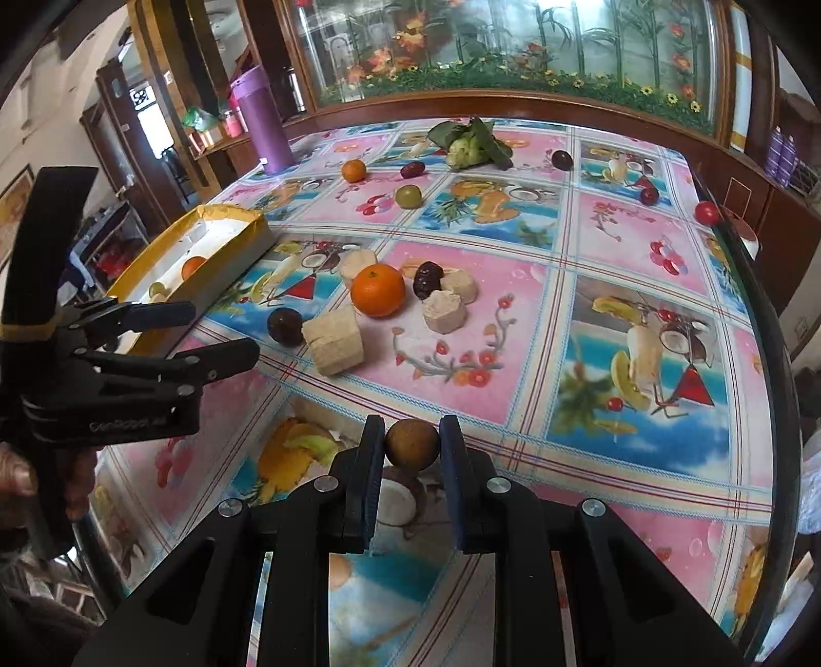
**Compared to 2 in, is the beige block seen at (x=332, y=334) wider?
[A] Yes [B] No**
[B] No

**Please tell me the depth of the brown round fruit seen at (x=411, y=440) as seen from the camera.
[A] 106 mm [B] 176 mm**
[A] 106 mm

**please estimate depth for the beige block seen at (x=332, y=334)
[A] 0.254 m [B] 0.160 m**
[B] 0.160 m

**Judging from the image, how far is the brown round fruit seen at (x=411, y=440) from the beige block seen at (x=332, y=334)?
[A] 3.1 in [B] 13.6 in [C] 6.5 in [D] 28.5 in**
[A] 3.1 in

